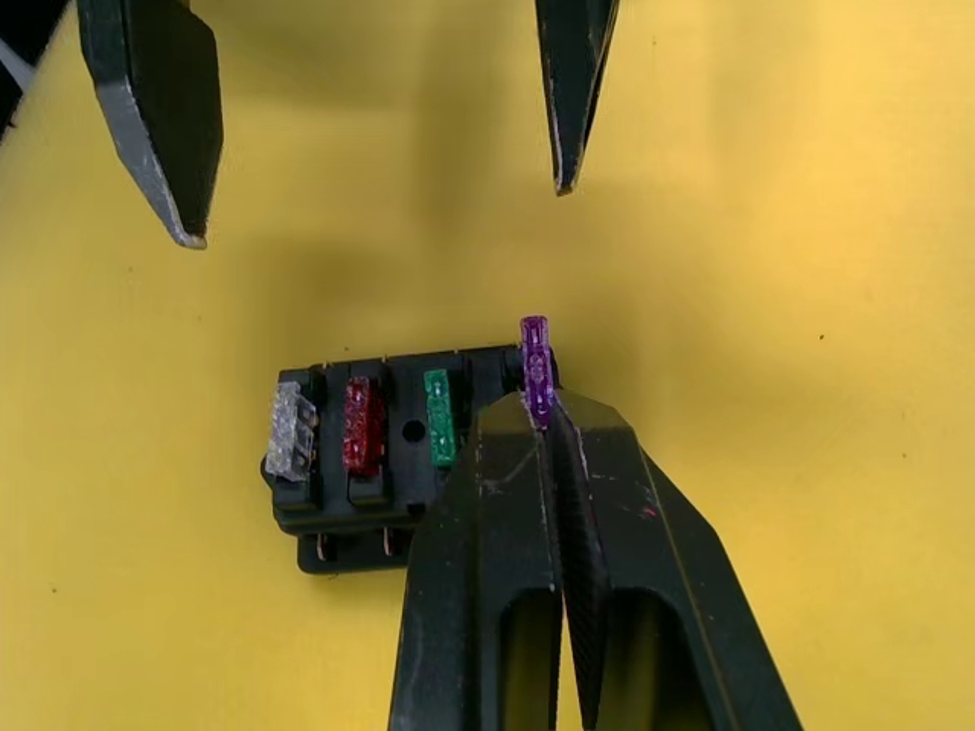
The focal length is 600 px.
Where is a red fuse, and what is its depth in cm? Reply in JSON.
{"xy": [363, 445], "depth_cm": 11.9}
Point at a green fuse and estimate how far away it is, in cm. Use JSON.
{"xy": [434, 379], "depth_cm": 12.4}
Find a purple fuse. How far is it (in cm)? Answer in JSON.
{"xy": [537, 354], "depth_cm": 10.6}
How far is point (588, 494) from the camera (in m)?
0.069
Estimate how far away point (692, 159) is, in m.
0.171
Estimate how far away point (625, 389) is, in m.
0.146
